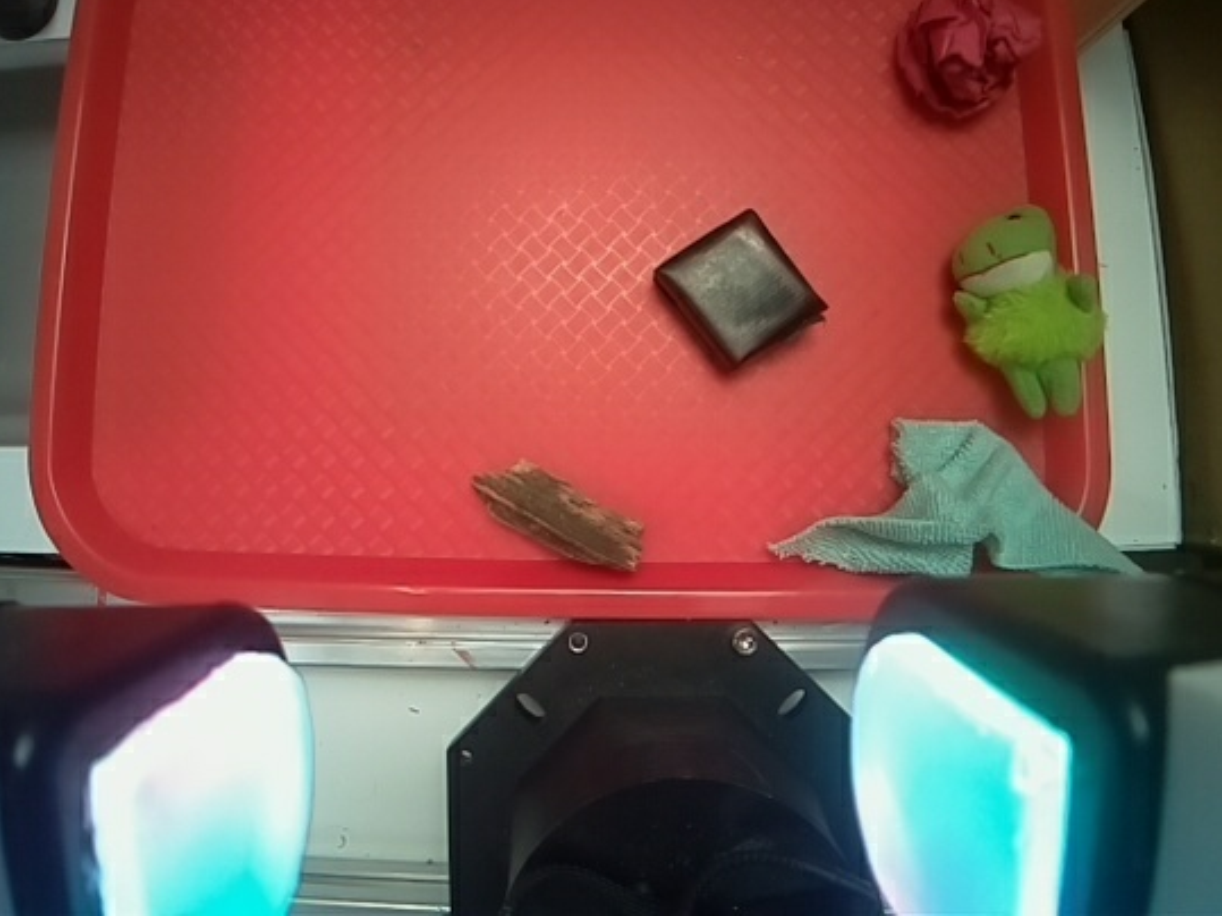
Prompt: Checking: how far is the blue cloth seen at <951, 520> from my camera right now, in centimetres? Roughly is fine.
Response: I'd say 28 centimetres.

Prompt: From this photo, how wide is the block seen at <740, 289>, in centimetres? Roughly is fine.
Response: Best guess: 4 centimetres.

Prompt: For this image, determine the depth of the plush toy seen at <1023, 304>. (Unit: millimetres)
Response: It's 271 millimetres away.

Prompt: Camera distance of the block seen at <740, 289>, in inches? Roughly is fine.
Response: Approximately 11 inches.

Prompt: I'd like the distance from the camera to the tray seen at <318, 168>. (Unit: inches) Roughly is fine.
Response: It's roughly 12 inches from the lens.

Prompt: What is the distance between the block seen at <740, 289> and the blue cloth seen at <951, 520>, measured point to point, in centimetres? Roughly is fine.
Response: Around 12 centimetres.

